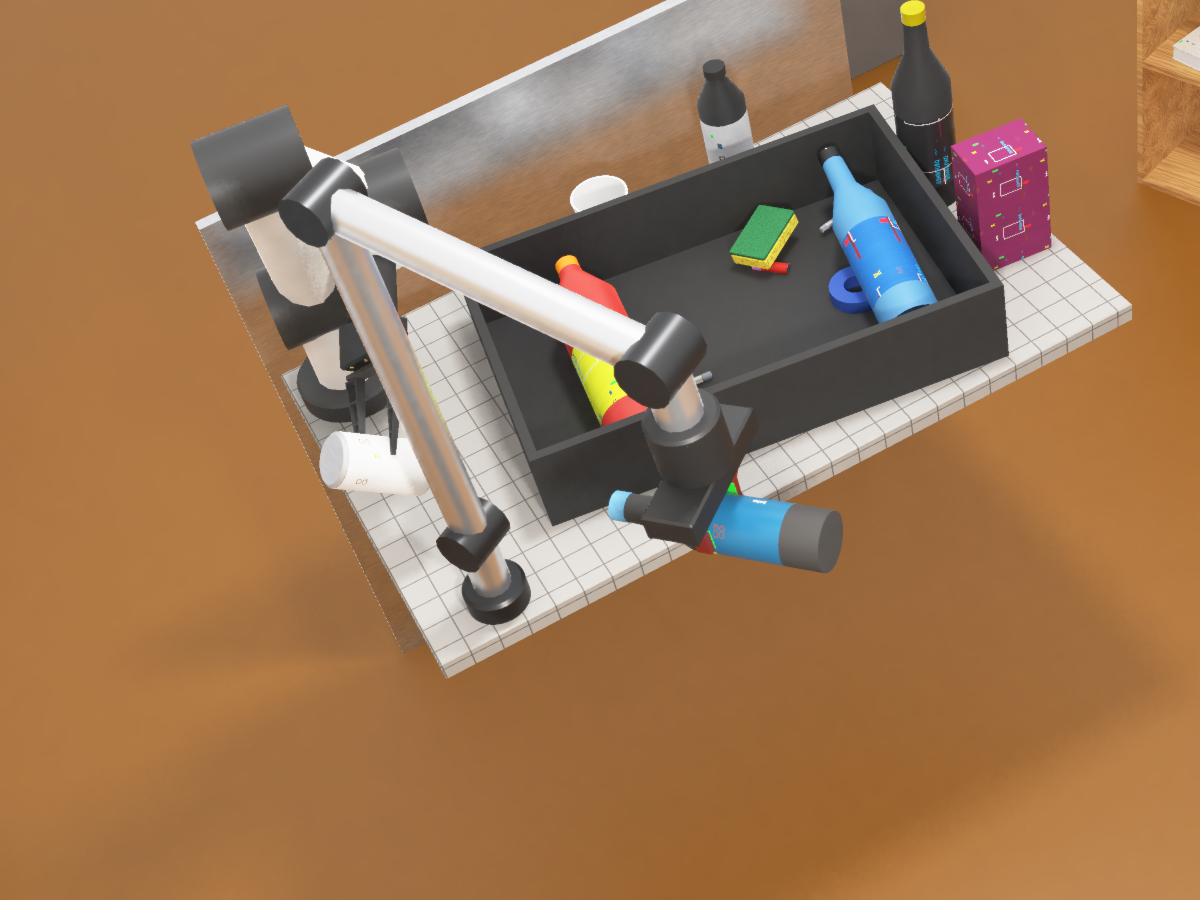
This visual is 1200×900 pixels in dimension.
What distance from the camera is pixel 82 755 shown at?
322.8cm

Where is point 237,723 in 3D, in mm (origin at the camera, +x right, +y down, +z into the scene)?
(-613, 462, 3204)

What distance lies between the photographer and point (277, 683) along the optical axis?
3245mm

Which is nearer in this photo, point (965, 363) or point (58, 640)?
point (965, 363)

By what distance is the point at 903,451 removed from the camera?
10.824 ft

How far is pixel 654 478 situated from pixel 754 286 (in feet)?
1.166

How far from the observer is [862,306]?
2424 millimetres

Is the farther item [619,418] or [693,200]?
[693,200]

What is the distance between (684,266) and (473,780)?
95.7 cm

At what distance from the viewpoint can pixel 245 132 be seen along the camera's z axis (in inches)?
84.13

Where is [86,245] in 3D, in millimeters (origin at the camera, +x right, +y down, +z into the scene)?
(-1137, -453, 4197)

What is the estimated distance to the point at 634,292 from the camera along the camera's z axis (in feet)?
8.363

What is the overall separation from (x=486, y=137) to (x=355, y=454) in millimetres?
669

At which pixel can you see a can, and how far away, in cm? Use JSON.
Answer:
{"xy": [370, 465], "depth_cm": 216.7}

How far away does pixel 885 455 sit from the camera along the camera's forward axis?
3.302m

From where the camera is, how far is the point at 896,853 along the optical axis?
2783 millimetres

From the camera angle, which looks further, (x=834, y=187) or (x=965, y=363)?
(x=834, y=187)

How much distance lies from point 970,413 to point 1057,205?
55.6cm
